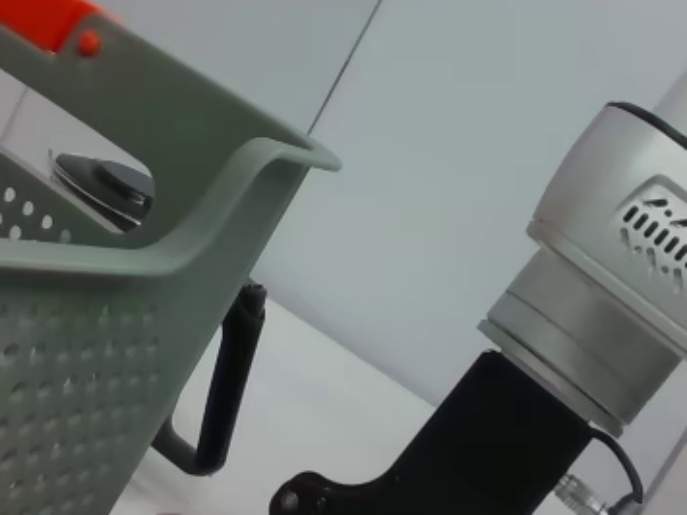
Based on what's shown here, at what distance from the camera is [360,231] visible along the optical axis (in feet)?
3.163

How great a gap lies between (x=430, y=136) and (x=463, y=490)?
577 millimetres

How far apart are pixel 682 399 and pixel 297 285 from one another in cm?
31.7

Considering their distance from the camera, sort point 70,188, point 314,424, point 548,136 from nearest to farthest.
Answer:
point 70,188 → point 314,424 → point 548,136

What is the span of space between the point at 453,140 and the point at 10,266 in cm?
72.6

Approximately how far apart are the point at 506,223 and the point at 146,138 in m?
0.558

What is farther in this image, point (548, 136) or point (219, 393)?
point (548, 136)

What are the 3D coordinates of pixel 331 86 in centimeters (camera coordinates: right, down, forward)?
(-1.0, -14.1, 96.8)

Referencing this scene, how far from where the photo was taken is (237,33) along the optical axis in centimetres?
99.4

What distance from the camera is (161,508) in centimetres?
53.8

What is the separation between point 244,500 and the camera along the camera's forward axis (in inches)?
23.43

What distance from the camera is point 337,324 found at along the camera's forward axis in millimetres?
973

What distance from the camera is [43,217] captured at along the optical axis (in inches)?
16.40

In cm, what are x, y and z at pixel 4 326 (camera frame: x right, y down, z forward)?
(-7.3, 1.5, 25.2)

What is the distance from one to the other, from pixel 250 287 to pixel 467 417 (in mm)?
157

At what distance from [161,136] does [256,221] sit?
0.082 metres

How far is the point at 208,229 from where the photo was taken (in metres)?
0.295

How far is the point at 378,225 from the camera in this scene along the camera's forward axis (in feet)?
3.145

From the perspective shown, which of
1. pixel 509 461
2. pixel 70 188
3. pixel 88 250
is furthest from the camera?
pixel 70 188

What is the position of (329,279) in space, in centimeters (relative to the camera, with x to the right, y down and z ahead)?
(-1.1, 1.8, 97.5)

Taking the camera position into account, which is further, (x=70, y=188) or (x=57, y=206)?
(x=70, y=188)

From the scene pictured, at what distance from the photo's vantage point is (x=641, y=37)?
2.901 ft

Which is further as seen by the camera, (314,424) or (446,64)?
(446,64)
